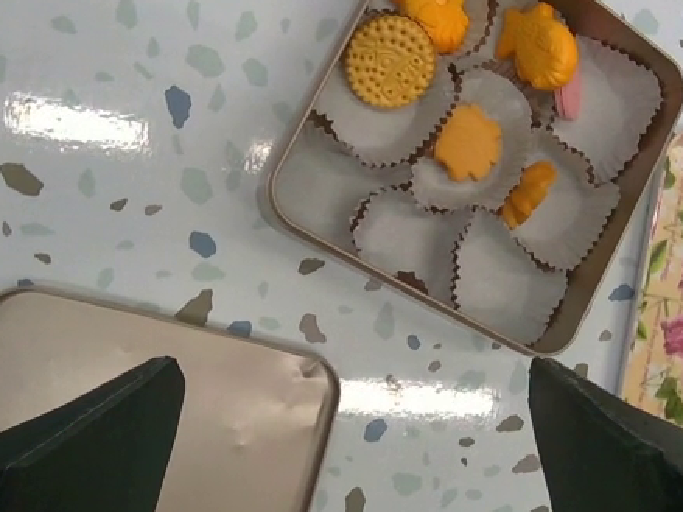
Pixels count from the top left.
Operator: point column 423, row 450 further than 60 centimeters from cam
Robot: nope
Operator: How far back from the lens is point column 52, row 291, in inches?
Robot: 12.4 inches
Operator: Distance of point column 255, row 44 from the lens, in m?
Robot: 0.332 meters
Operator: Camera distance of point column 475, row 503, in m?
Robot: 0.374 meters
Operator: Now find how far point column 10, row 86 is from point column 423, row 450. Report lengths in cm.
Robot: 29.7 centimeters
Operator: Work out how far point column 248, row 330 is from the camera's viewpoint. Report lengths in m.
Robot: 0.338 meters
